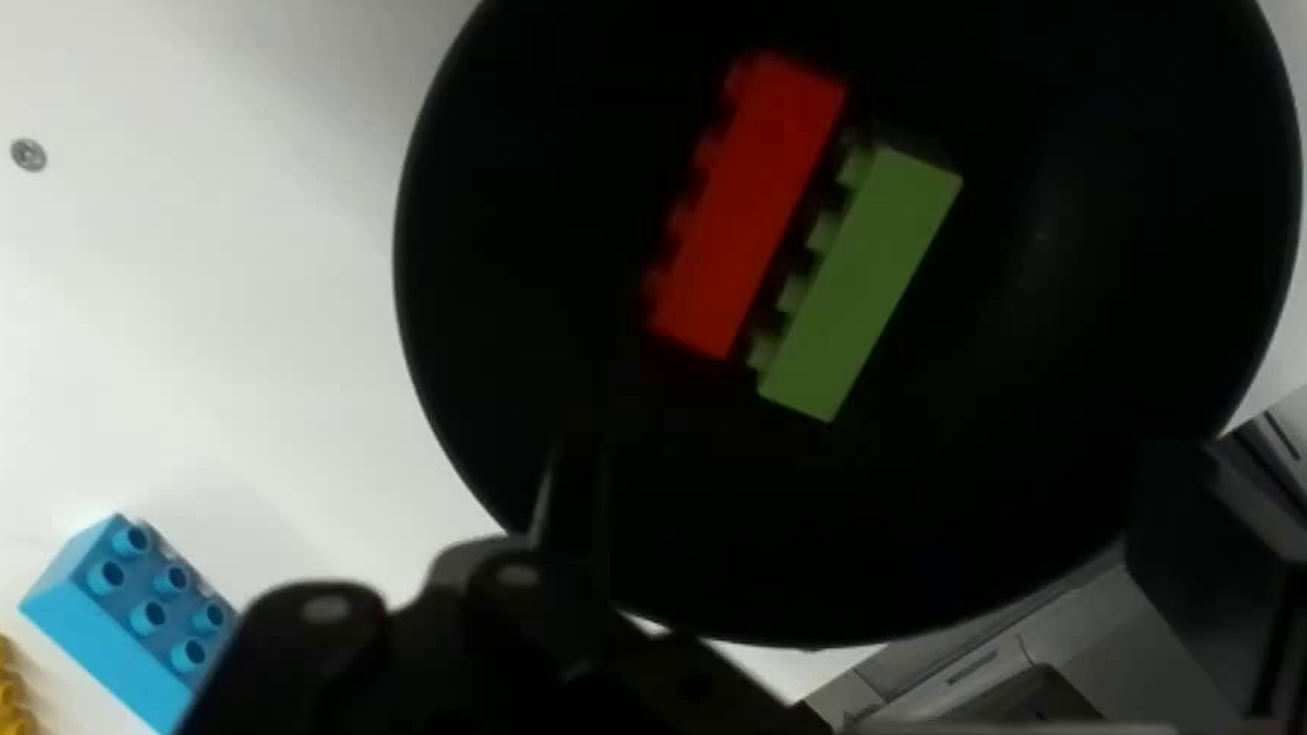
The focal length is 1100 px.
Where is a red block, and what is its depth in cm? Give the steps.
Location: (760, 155)
Edge pixels: (678, 342), (797, 67)
Size in pixels = √((797 − 678)² + (342 − 67)²) = 300 px
True size ≈ 6.3 cm
Depth = focal length × true size ÷ size in pixels = 1100 × 6.3 ÷ 300 = 23.1 cm
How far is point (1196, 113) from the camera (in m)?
0.205
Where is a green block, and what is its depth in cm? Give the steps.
Location: (874, 242)
Edge pixels: (785, 406), (912, 157)
Size in pixels = √((912 − 785)² + (406 − 157)²) = 280 px
True size ≈ 6.1 cm
Depth = focal length × true size ÷ size in pixels = 1100 × 6.1 ÷ 280 = 24.0 cm
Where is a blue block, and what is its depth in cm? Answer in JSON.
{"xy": [128, 609], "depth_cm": 29.9}
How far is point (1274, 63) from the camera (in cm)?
18.7
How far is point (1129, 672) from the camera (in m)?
1.026
